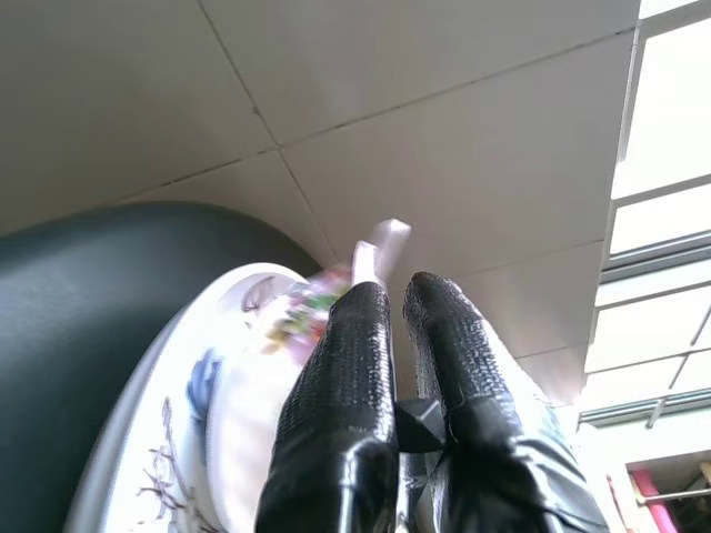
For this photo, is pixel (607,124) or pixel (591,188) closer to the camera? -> pixel (607,124)
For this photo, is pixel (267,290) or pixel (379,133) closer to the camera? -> pixel (267,290)
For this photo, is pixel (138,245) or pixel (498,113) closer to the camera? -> pixel (138,245)
